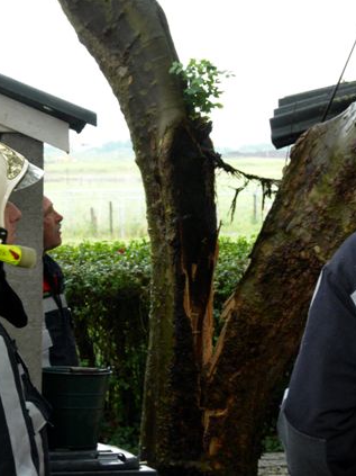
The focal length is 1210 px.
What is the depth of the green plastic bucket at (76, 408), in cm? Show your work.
Edges: (76, 366), (76, 450)
Actual span ≈ 32.7 cm
Span in the image = 450 - 366 = 84 px
Distance from the camera = focal length × actual span / span in the image = 1210 × 32.7 / 84 = 471.0 cm
